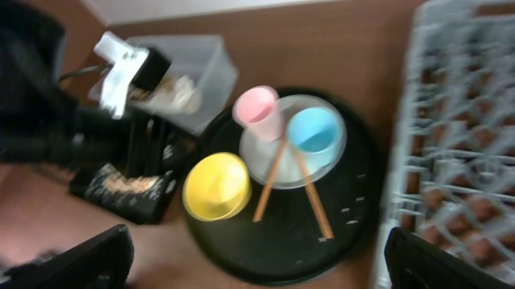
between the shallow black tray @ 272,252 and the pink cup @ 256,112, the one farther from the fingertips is the pink cup.
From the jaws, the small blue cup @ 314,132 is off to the right as seen in the photo.
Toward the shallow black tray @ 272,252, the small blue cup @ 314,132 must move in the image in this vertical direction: down.
